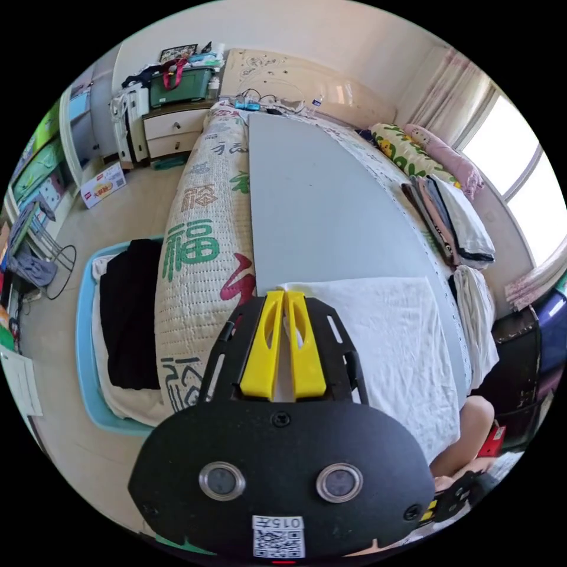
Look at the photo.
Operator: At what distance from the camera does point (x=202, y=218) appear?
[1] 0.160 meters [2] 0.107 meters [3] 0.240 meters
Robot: 3
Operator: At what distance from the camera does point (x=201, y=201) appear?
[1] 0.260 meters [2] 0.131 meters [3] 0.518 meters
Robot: 1
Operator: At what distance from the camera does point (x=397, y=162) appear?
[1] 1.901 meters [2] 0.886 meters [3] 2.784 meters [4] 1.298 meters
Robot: 2
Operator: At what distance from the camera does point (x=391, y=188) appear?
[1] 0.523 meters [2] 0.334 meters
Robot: 1
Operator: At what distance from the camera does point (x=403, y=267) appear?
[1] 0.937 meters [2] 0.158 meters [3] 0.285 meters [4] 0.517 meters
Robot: 3
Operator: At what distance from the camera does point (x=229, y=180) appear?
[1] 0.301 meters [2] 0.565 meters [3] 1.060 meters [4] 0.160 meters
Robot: 1
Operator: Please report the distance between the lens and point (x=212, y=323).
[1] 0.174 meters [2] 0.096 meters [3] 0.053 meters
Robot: 1
